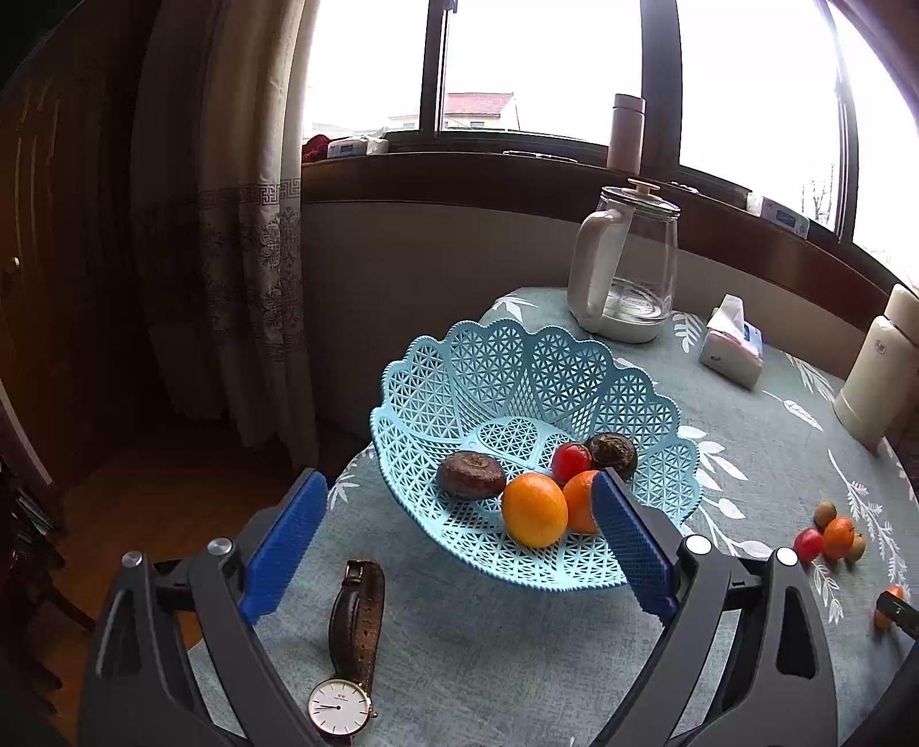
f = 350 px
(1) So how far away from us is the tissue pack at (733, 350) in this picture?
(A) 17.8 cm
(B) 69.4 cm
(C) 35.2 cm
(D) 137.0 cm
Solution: C
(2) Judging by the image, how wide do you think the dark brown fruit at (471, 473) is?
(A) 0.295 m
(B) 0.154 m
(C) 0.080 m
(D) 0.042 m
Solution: D
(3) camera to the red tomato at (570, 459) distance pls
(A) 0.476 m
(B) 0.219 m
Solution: B
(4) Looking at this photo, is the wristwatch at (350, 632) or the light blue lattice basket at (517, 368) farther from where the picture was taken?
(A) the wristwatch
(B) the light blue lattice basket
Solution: B
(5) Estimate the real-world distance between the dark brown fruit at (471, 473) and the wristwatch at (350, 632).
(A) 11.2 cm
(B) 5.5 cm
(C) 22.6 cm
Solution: A
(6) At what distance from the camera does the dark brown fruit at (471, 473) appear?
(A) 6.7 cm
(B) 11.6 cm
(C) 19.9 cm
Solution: C
